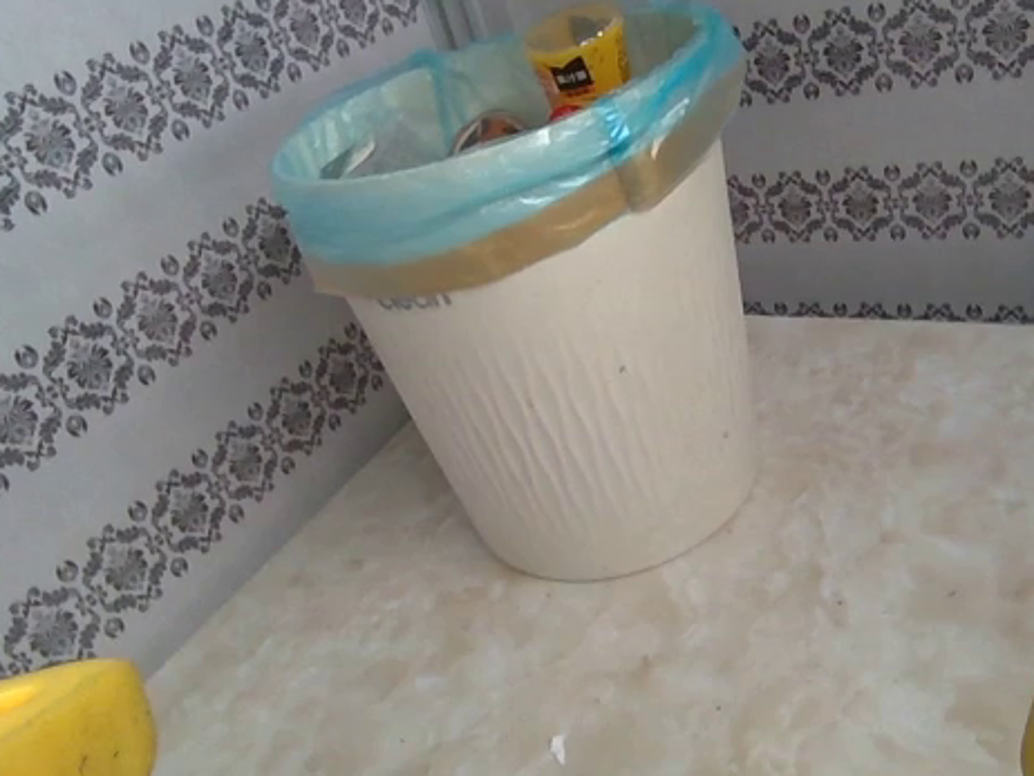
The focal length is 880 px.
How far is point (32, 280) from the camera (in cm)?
55.6
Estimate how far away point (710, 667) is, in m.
0.498
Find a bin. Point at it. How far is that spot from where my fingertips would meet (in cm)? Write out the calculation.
Where the fingertips would meet: at (587, 713), depth ≈ 9.4 cm
Bin: at (538, 282), depth ≈ 45.0 cm
Ahead = object depth - fingertip depth = 45.0 - 9.4 = 35.6 cm
Right of the fingertips ≈ -2.2 cm
Down from the fingertips ≈ -9.0 cm
Straight-line distance = sqrt(ahead^2 + right^2 + down^2) = sqrt(35.6^2 + (-2.2)^2 + (-9.0)^2) = 36.8 cm
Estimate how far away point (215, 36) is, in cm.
65.1
